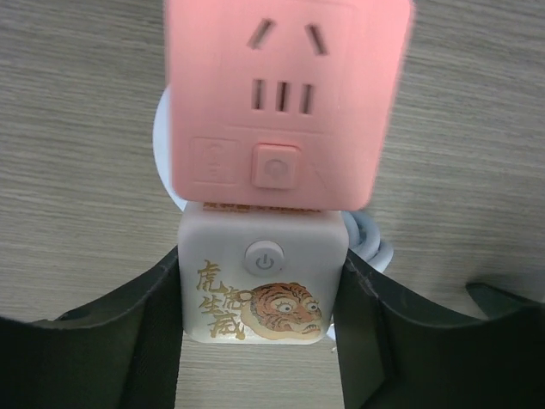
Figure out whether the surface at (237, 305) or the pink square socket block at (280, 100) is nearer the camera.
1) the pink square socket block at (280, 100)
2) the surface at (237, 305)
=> 1)
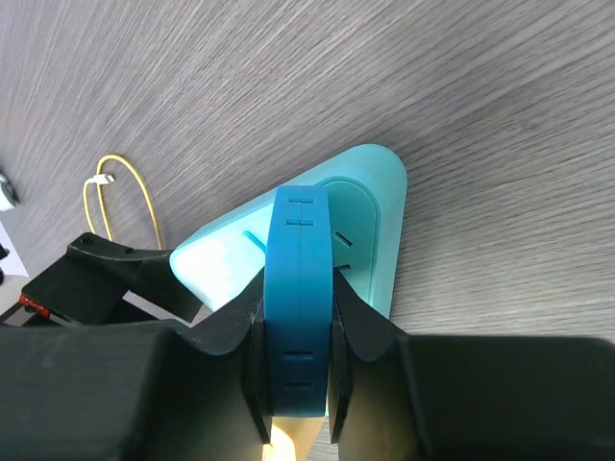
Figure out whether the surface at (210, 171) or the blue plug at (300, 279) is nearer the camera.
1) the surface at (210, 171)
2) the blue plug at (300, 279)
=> 2)
